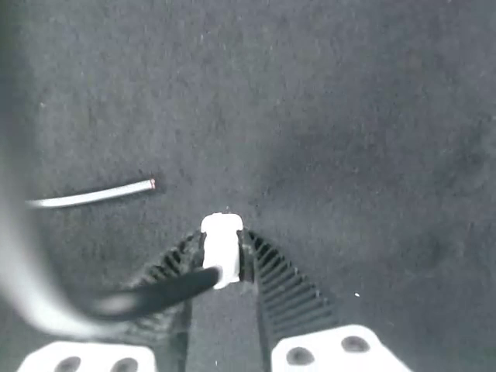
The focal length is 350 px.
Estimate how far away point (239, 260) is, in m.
0.119
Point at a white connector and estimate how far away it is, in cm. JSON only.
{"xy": [221, 228], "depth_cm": 12.4}
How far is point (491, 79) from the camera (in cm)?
17.0
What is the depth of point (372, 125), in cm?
17.0
